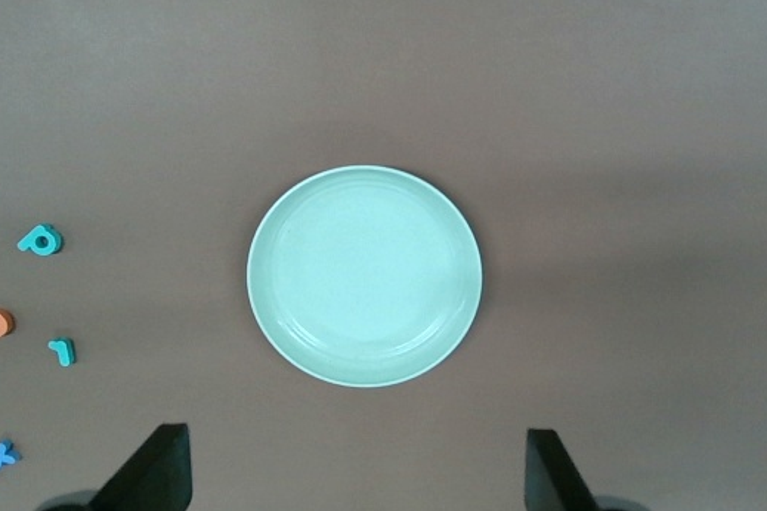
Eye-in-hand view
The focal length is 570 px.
[request] my fingertips and the round pale mint-green plate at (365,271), less than 6 inches apart?
[reply] no
